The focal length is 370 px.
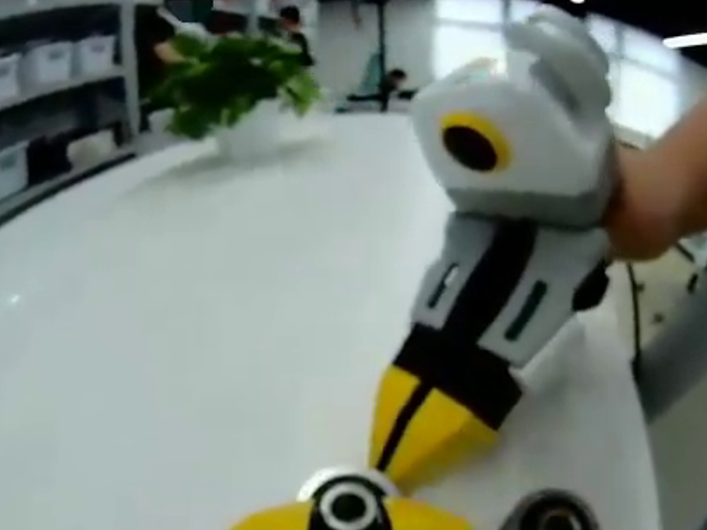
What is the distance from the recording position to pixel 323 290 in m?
0.274

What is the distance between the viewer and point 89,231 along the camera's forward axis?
0.451 meters

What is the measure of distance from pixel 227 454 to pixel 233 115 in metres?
0.665

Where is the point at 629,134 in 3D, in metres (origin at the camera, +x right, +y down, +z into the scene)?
(3.595, -1.929, 3.670)

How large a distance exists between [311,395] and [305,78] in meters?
0.697

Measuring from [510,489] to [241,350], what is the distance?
16.9cm

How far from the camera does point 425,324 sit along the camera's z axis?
158 millimetres

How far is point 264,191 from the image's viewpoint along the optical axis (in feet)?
1.709

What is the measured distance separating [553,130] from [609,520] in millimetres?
163

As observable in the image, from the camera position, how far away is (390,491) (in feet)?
0.385

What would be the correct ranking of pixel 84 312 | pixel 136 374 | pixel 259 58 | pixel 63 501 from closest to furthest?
pixel 63 501 → pixel 136 374 → pixel 84 312 → pixel 259 58

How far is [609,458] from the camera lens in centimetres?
13.5

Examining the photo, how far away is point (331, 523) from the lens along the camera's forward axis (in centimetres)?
10.2

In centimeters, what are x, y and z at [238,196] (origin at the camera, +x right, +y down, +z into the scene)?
(-16.2, -10.2, 50.5)

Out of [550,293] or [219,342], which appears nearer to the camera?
[550,293]

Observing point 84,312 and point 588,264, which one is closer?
point 588,264

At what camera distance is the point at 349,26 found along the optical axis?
4220mm

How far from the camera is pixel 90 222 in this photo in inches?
19.22

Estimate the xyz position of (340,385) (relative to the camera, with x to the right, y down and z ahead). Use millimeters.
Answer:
(-7, 64, 189)

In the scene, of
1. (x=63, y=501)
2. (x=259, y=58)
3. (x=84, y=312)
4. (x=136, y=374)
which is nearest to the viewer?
(x=63, y=501)

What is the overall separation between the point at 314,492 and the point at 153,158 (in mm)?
1161

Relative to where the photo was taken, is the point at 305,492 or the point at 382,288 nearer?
the point at 305,492

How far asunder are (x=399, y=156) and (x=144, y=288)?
0.565 m
